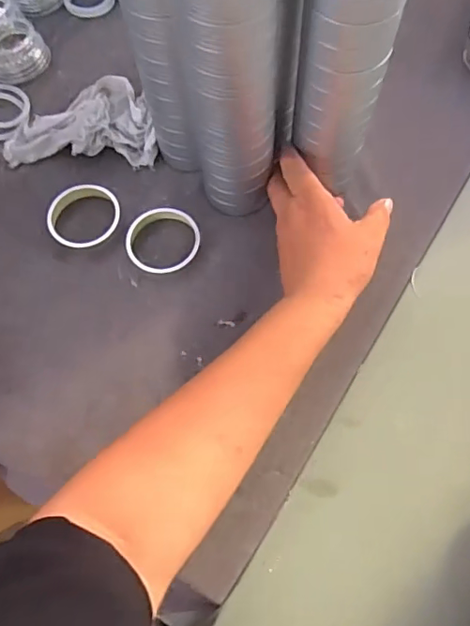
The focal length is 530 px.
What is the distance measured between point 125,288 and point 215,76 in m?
0.203

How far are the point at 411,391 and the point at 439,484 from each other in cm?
7.5

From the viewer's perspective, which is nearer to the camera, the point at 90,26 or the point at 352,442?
the point at 352,442

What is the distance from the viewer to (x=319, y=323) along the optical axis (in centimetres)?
37.7

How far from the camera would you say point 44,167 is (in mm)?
514

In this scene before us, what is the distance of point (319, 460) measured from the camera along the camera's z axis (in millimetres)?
424

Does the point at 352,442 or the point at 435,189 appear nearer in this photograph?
the point at 352,442

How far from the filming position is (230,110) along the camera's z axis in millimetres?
386

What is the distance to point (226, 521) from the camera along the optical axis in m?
0.414

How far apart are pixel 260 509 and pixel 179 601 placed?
9.5cm

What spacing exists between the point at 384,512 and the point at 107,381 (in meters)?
0.247

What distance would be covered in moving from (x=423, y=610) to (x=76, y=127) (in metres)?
0.500

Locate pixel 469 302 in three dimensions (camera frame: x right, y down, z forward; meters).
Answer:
(0.210, -0.010, 0.464)

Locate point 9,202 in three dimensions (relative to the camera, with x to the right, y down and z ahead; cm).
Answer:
(-21.1, -10.4, 49.9)

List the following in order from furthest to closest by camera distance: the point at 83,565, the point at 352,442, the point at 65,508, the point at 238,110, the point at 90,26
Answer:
the point at 90,26
the point at 352,442
the point at 238,110
the point at 65,508
the point at 83,565

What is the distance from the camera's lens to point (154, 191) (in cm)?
50.5

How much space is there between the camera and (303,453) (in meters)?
0.427

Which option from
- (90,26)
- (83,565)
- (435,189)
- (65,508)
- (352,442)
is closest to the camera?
(83,565)

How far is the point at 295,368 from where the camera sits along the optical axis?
369 millimetres

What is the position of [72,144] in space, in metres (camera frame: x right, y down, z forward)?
(-0.153, -0.160, 0.498)

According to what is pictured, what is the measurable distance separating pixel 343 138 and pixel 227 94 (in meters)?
0.112

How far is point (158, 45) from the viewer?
38.3 cm

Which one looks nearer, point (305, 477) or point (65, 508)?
point (65, 508)
